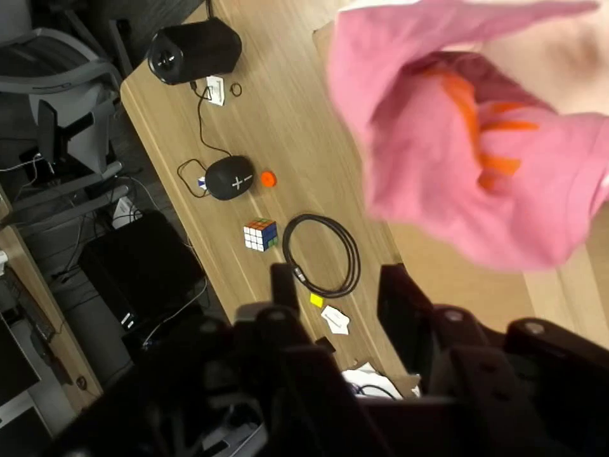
Prompt: Estimate the physical length of the black speaker at pixel (195, 49) from the picture. Report lengths in centimetres.
Response: Approximately 20.1 cm.

Prompt: Width across the black speaker at pixel (195, 49), please. Report lengths in centimetres.
Response: Best guess: 10.8 cm.

